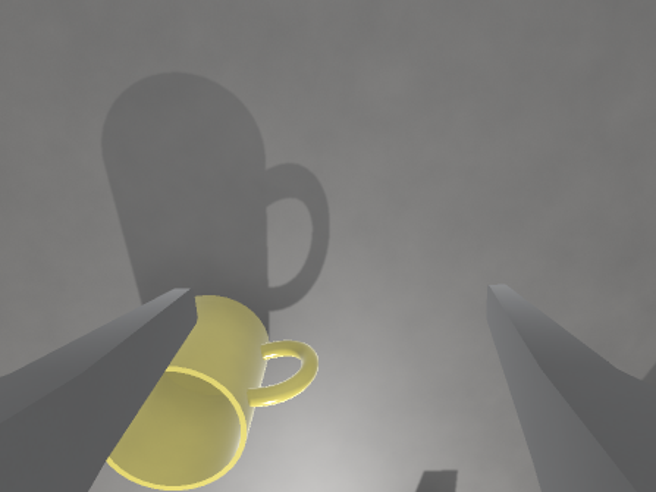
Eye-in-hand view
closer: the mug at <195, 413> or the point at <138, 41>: point at <138, 41>
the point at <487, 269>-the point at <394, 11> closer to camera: point at <394, 11>
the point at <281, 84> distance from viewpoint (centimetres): 27.7
